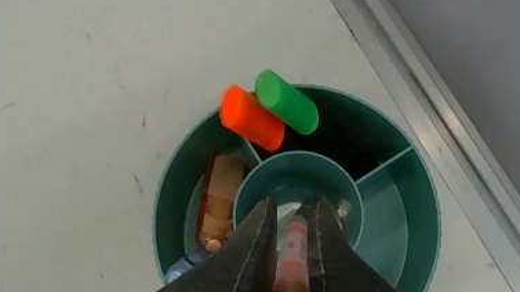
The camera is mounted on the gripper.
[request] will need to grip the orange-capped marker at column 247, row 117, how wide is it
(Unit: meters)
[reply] 0.018m
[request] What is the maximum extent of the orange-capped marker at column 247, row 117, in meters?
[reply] 0.037m
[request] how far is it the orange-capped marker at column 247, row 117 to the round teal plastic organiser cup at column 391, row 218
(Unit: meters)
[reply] 0.118m
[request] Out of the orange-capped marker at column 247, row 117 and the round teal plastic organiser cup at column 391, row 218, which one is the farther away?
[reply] The round teal plastic organiser cup
